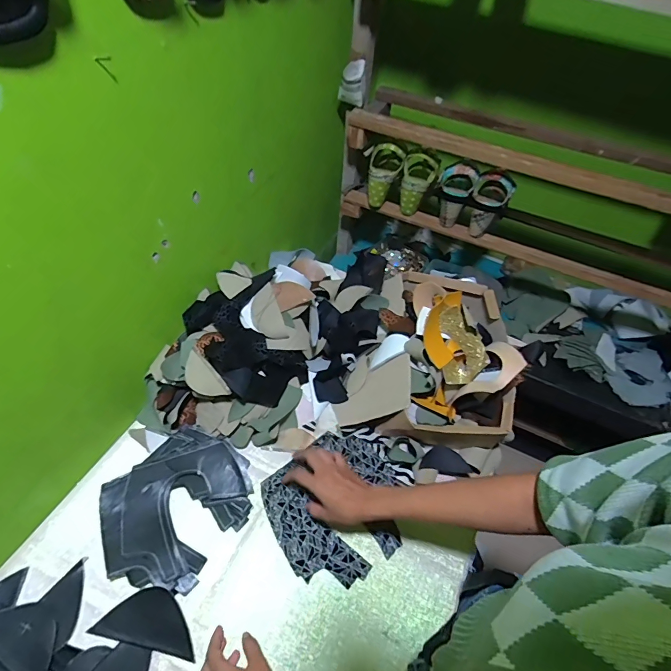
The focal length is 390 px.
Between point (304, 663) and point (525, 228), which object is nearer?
point (304, 663)

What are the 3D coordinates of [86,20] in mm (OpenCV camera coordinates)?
(-243, -307, 379)

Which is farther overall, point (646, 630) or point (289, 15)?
point (289, 15)

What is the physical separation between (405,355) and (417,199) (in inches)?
17.09

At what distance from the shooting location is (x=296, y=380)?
0.767 m

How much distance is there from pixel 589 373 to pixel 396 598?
774 mm

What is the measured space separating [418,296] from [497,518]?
39.4 centimetres

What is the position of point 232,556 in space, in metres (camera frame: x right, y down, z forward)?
(-0.154, 0.331, 0.582)

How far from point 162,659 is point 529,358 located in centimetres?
71.4

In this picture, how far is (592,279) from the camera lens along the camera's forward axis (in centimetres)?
90.5

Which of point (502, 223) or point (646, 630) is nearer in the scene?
point (646, 630)

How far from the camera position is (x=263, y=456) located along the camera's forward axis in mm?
686

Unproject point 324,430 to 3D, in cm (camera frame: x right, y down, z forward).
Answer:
(-2.0, 17.3, 70.6)

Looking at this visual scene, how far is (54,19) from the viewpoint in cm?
35.4

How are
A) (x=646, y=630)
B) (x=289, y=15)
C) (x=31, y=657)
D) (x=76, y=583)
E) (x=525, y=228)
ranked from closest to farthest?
(x=646, y=630), (x=31, y=657), (x=76, y=583), (x=289, y=15), (x=525, y=228)

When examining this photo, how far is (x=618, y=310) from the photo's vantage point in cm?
112.4

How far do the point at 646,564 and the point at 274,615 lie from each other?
0.486m

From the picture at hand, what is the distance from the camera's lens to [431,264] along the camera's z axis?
3.858ft

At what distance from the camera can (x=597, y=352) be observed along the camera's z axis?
104.6 cm

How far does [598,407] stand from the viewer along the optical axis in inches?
37.98

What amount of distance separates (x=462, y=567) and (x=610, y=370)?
0.714 meters

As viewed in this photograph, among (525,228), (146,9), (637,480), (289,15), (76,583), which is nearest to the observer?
(637,480)

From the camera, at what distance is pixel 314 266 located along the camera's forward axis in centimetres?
89.7
